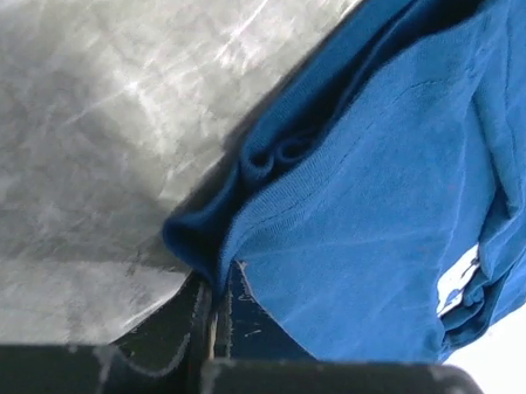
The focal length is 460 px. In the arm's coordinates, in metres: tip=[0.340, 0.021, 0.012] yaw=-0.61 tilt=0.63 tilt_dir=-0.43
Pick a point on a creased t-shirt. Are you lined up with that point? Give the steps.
Creased t-shirt: pixel (430, 138)
Spot straight below the gripper: (217, 263)
Error right in the image ≈ 0.093 m
Error up in the image ≈ 0.017 m
Image right, in the arm's axes = (cos(yaw), sin(yaw)) = (cos(-0.61), sin(-0.61)) = (0.820, -0.573)
Image up, in the arm's axes = (-sin(yaw), cos(yaw)) = (0.573, 0.820)
Move = error right × image right + error up × image up = 0.093 × (0.820, -0.573) + 0.017 × (0.573, 0.820) = (0.086, -0.039) m
New position = tip + move = (0.340, 0.021) + (0.086, -0.039) = (0.426, -0.018) m
Distance to move = √(0.086² + (-0.039)²) = 0.094 m
Lined up (within 0.02 m)? 0.094 ≥ 0.02, so no
